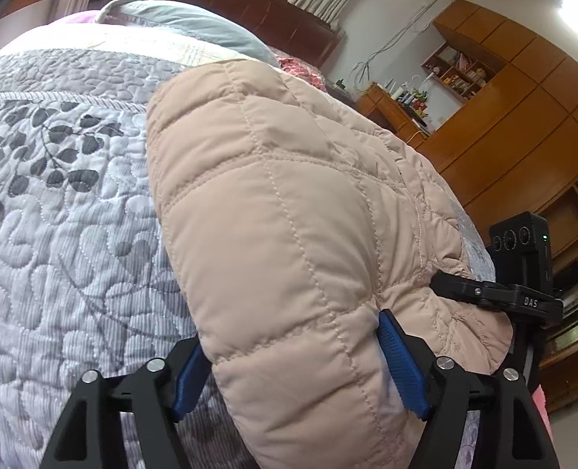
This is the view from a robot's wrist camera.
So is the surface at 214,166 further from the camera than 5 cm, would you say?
Yes.
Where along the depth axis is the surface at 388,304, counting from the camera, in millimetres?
121
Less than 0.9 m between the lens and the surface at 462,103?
No.
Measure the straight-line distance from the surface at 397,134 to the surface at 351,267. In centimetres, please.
241.7
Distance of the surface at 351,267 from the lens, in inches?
3.6
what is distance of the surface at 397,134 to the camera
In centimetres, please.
207.4
